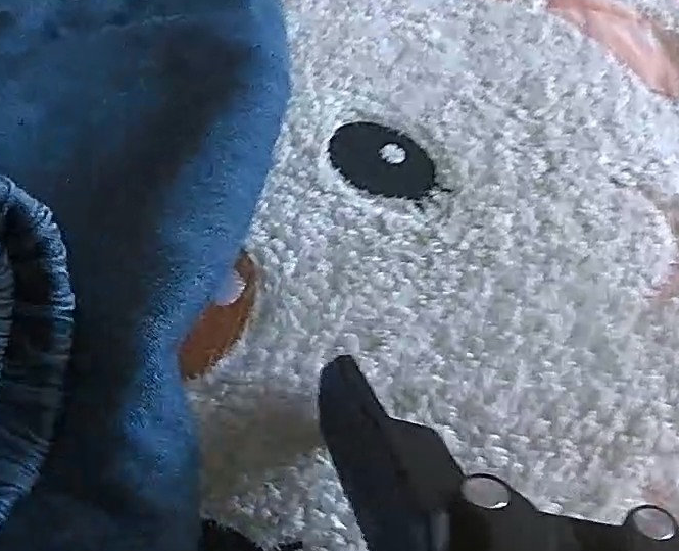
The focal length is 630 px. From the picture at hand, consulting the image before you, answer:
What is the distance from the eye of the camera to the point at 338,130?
0.566 ft

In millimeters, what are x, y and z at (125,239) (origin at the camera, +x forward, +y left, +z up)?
(115, 41, 7)

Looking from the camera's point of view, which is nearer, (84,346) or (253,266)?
(84,346)

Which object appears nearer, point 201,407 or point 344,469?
point 344,469

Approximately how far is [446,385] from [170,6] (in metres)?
0.115

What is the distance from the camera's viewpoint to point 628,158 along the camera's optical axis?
0.178m

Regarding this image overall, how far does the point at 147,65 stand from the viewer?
0.137 metres

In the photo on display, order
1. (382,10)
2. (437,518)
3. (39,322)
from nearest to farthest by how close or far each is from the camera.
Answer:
(437,518), (39,322), (382,10)

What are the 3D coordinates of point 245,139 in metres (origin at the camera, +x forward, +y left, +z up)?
(0.130, 0.020, 0.029)

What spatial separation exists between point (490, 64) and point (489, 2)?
0.116ft

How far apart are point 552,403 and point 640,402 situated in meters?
0.024

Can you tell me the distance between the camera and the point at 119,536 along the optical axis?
0.318ft

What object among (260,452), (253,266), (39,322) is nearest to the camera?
(39,322)

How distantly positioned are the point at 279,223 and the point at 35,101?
6.7cm

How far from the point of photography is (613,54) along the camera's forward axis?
203 mm

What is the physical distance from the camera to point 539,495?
122 millimetres

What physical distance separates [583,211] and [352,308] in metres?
0.072

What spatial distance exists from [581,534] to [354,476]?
3.9cm

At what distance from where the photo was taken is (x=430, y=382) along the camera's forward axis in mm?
135

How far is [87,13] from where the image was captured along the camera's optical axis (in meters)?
0.147

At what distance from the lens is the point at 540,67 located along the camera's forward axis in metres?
0.194

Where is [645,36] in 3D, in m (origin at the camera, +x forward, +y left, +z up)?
(0.211, -0.126, 0.085)

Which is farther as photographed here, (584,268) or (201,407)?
(584,268)
